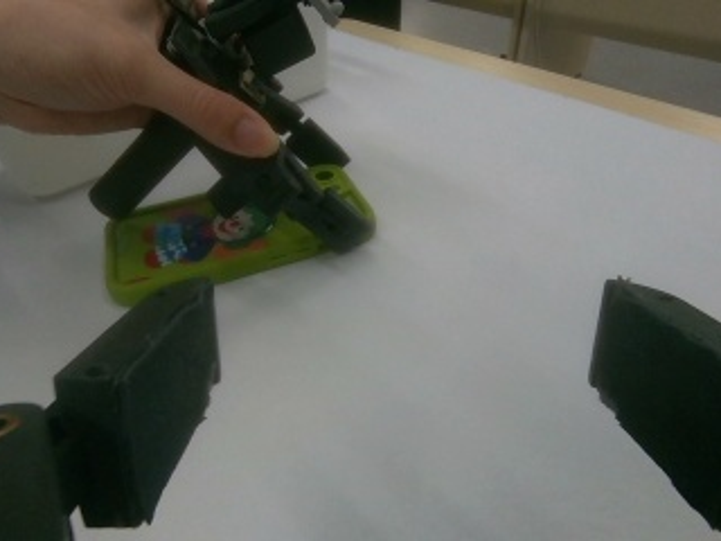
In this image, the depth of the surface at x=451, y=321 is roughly 9.5 in.
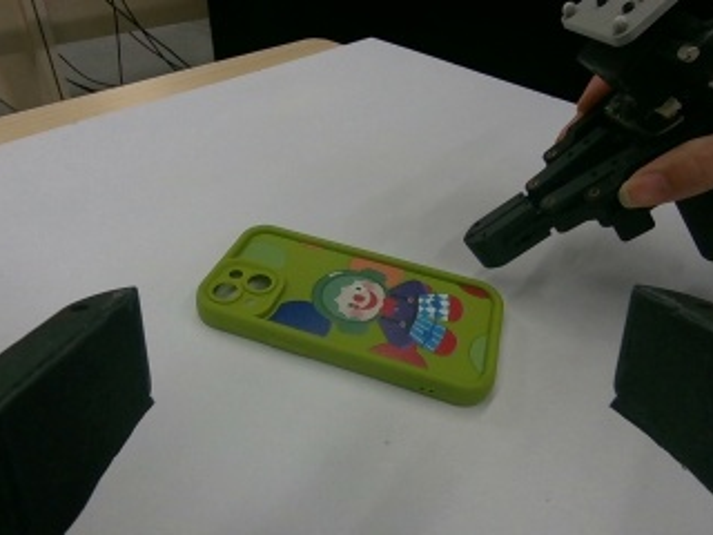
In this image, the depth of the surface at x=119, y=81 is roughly 75.3 in.
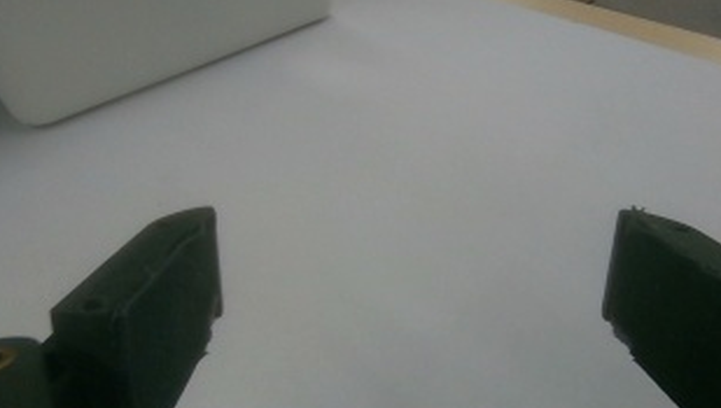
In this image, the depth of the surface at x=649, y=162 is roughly 11.2 in.
